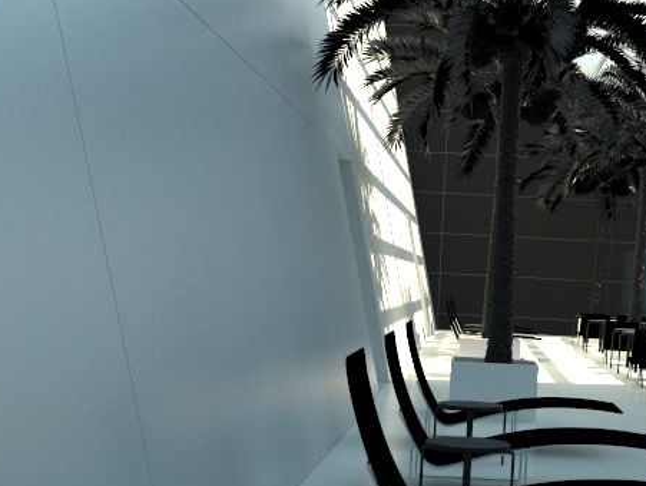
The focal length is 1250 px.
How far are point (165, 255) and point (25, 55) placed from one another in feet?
5.66

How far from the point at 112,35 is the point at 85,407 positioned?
2274 millimetres

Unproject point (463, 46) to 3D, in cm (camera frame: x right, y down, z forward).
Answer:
(146, -200, 1333)

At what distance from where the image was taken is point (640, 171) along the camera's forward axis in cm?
2739

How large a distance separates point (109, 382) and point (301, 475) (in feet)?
14.3

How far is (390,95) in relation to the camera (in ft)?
116

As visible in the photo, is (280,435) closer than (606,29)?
Yes

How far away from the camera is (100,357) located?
5.15m

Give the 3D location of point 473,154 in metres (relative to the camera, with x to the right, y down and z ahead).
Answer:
(2.63, -1.53, 22.20)

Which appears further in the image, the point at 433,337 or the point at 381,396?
the point at 433,337

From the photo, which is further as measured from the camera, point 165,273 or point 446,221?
point 446,221

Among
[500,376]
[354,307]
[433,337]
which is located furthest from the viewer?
[433,337]

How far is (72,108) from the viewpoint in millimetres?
5506

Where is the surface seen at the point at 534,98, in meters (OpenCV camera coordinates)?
(3.47, -2.33, 20.80)

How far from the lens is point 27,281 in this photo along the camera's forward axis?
453cm

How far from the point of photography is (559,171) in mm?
35085

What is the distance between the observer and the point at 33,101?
16.5ft

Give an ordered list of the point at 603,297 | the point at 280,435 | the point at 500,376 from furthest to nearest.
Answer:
1. the point at 603,297
2. the point at 500,376
3. the point at 280,435

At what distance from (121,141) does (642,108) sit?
15.9 meters

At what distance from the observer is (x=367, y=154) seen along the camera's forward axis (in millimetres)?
22388

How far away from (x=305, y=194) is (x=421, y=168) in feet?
88.3

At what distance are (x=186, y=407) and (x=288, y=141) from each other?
6.13m

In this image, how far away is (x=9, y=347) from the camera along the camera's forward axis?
422 cm
